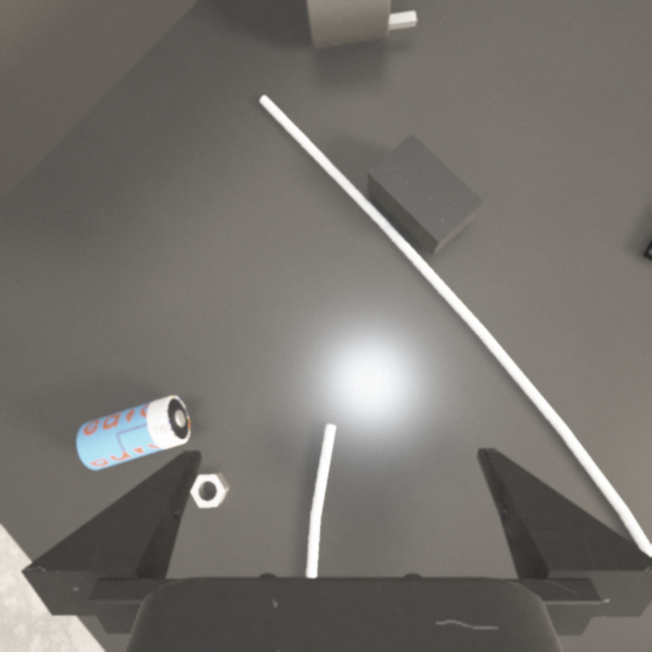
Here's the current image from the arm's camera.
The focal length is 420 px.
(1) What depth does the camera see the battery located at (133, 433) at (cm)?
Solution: 21.5 centimetres
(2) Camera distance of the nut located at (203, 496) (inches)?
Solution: 9.0 inches
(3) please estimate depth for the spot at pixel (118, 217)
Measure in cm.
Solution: 26.2 centimetres
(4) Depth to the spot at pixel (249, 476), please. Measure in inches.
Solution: 9.1 inches
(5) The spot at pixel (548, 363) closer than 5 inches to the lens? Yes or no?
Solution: No
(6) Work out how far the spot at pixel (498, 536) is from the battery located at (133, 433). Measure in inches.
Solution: 7.7 inches
